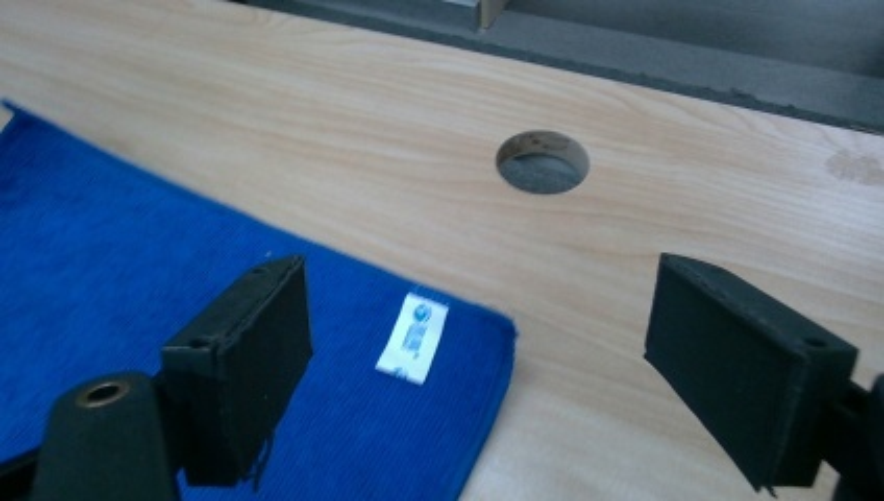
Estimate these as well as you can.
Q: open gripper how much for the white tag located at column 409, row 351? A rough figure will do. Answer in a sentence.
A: The span of the white tag located at column 409, row 351 from edge to edge is 2 centimeters.
